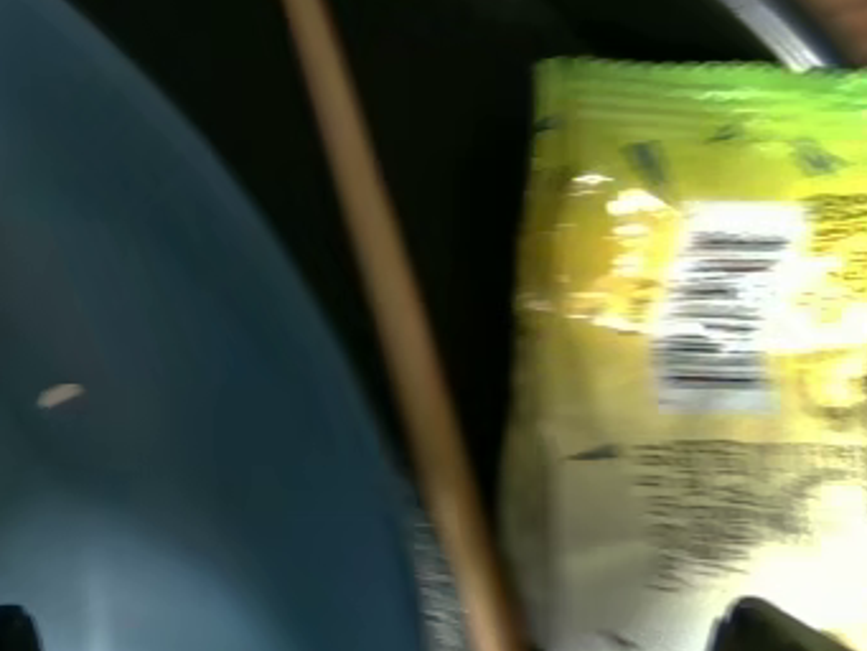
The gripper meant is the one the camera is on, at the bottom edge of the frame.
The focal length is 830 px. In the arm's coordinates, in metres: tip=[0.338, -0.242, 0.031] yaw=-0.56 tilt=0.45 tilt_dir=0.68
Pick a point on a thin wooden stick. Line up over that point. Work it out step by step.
Thin wooden stick: at (451, 492)
Spot straight below the gripper: (339, 563)
Offset right in the picture ≈ 0.015 m
Offset up in the picture ≈ 0.013 m
Picture right, in the arm's axes = (cos(yaw), sin(yaw)) = (cos(-0.56), sin(-0.56)) = (0.847, -0.531)
Picture up, in the arm's axes = (-sin(yaw), cos(yaw)) = (0.531, 0.847)
Move = offset right × picture right + offset up × picture up = 0.015 × (0.847, -0.531) + 0.013 × (0.531, 0.847) = (0.020, 0.003) m
Target = tip + move = (0.338, -0.242) + (0.020, 0.003) = (0.358, -0.239) m
Length of the move = √(0.020² + 0.003²) = 0.02022 m
Already lined up (within 0.02 m)? 0.02022 ≥ 0.02, so no
